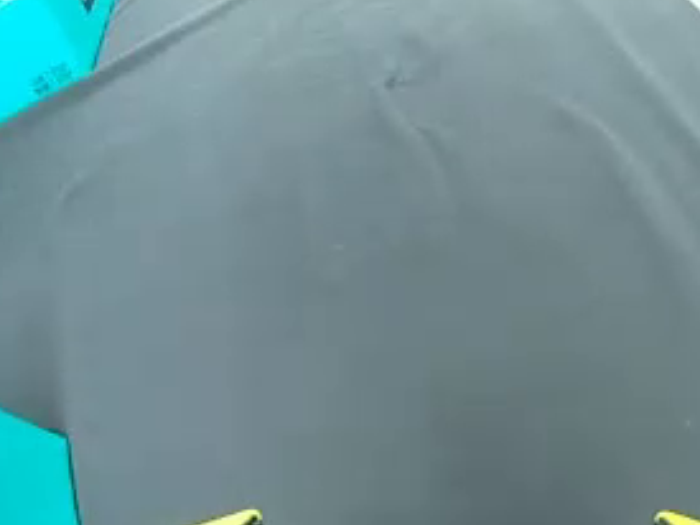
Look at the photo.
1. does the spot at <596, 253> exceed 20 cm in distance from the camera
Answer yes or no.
Yes
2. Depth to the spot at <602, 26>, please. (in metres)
Approximately 0.445 m
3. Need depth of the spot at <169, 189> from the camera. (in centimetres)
Approximately 41.7 cm
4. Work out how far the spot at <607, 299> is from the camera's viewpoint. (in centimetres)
Approximately 30.7 cm
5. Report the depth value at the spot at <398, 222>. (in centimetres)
Approximately 36.1 cm
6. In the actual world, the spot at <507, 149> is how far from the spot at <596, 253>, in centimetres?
Approximately 10.5 cm
